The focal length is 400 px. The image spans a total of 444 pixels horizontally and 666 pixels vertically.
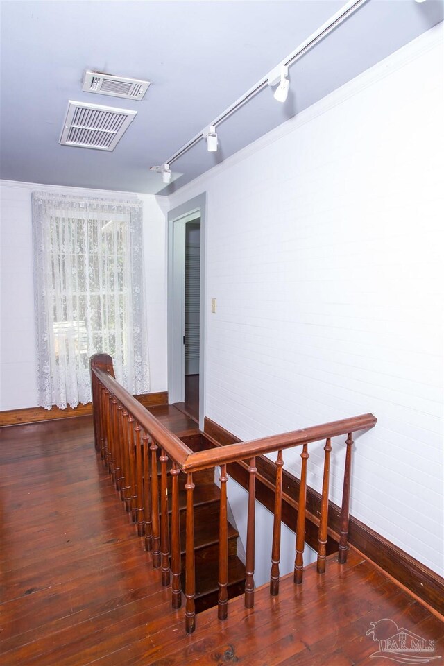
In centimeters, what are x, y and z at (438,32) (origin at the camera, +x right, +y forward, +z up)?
(88, 161, 123)

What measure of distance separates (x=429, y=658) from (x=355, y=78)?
100.0 inches

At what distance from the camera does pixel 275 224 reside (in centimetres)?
267

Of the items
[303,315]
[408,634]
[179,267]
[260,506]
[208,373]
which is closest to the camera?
[408,634]

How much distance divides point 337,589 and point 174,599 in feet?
2.39

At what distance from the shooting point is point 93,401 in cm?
331

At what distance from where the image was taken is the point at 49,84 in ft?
6.66

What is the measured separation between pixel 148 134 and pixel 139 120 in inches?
9.1

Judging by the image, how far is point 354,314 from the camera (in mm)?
2047

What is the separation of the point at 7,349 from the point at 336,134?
3.55 meters

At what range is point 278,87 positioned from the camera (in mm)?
1816

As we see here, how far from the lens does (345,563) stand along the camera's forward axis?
1948 millimetres

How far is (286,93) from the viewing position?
1807 millimetres

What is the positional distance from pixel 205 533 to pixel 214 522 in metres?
0.15

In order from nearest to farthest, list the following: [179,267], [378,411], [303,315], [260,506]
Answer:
[378,411], [303,315], [260,506], [179,267]

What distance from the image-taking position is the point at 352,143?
2.04 metres

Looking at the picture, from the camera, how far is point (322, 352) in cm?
228

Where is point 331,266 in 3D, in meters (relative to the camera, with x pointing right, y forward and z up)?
(0.61, 2.19, 0.37)

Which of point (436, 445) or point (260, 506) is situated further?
point (260, 506)

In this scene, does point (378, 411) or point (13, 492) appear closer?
point (378, 411)

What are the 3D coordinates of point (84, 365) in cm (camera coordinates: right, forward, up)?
(-146, 422, -34)

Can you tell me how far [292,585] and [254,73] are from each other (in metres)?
2.42

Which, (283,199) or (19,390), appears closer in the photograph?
(283,199)
